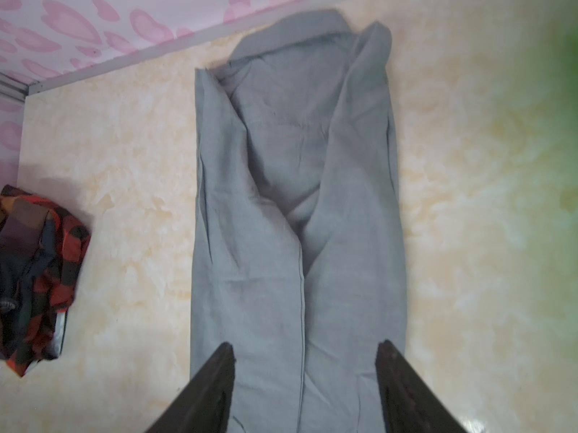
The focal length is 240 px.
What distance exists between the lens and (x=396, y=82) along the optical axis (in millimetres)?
265

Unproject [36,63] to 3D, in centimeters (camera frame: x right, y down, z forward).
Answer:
(-48.2, -27.6, 49.9)

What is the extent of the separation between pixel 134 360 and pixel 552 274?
0.513 m

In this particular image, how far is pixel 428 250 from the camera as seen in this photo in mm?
239

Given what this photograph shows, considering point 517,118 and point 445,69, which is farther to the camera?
point 445,69

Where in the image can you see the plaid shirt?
(16, 277)

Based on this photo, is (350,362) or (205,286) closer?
(350,362)

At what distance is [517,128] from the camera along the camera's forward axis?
22.0 centimetres

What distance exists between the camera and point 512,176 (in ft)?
0.716

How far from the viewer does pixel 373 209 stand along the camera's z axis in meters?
0.262

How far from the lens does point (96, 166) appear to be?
17.23 inches

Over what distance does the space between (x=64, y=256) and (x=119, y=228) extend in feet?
0.313

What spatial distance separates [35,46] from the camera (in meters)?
0.459

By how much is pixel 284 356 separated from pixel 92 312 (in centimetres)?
33.6

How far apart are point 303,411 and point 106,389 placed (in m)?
0.319

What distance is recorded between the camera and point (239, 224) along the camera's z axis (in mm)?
322

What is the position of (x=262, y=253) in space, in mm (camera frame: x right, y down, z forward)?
(-32, 43, 306)

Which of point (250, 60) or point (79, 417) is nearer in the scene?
point (250, 60)
